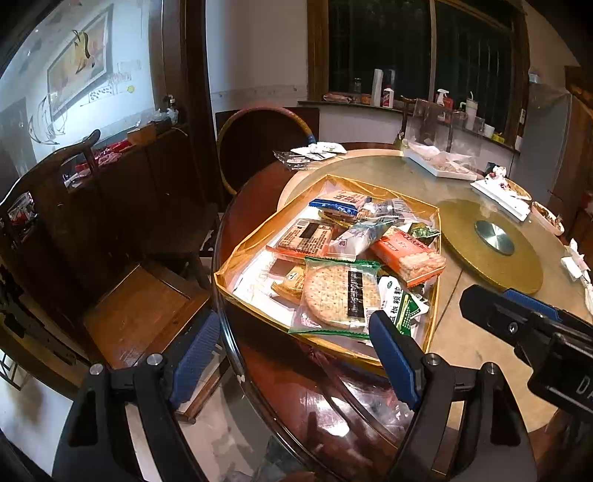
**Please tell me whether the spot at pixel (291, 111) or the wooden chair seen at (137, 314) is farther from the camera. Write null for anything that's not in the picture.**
the spot at pixel (291, 111)

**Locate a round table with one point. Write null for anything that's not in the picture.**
(478, 345)

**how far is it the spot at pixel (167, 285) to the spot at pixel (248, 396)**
0.560 m

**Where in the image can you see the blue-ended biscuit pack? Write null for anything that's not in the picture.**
(338, 204)

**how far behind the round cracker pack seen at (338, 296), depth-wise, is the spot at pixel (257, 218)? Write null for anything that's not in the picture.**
0.251 m

